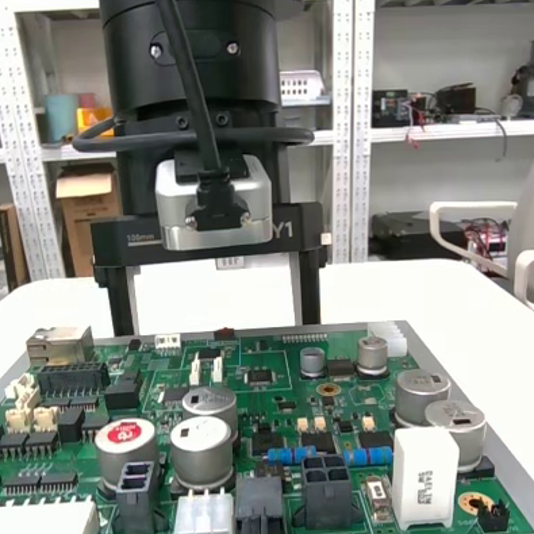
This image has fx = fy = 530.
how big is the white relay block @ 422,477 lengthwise The true length of the white relay block @ 422,477, not its pixel size, is 2.6 centimeters.
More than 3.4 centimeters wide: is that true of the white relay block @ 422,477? No
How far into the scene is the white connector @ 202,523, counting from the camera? The white connector @ 202,523 sits 13.4 centimeters from the camera.
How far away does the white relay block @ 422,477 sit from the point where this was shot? The white relay block @ 422,477 sits 13.5 centimeters from the camera.
